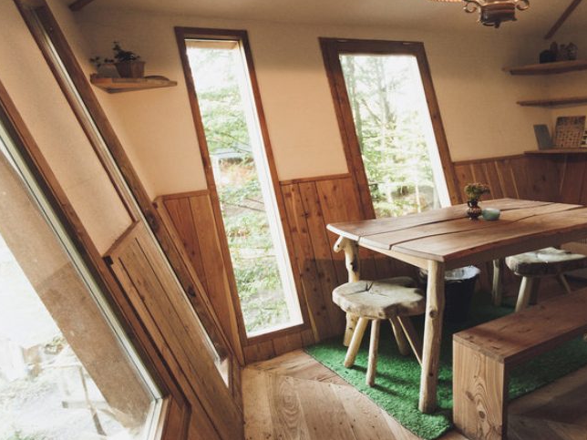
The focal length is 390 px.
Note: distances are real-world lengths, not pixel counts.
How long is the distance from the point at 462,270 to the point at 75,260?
2628 millimetres

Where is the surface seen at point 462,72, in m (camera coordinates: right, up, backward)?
(1.56, 1.36, -3.45)

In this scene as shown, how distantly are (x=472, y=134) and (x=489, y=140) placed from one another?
208 mm

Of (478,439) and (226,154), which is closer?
(478,439)

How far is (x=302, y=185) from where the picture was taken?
284 centimetres

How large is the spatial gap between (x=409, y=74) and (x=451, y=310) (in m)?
2.02

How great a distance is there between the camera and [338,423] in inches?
77.8

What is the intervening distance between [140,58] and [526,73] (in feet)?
11.4

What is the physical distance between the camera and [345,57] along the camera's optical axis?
3066mm

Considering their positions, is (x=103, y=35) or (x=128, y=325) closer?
(x=128, y=325)

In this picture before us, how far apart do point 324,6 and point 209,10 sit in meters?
0.79

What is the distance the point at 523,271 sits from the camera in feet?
8.21

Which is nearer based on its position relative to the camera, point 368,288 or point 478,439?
point 478,439

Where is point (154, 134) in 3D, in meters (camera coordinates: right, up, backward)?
(-0.88, 0.55, -2.55)

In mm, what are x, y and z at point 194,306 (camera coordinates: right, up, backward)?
(-548, -486, -2228)

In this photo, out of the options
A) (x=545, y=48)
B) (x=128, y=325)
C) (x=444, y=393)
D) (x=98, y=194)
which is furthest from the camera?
(x=545, y=48)

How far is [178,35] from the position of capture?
2578 mm

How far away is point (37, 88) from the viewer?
1.43 meters

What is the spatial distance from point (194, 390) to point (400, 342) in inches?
58.0

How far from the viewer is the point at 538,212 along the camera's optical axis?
7.76 ft

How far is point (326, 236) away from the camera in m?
2.88

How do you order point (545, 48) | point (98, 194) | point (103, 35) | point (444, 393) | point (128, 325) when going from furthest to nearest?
1. point (545, 48)
2. point (103, 35)
3. point (444, 393)
4. point (98, 194)
5. point (128, 325)

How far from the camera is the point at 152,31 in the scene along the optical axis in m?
2.54
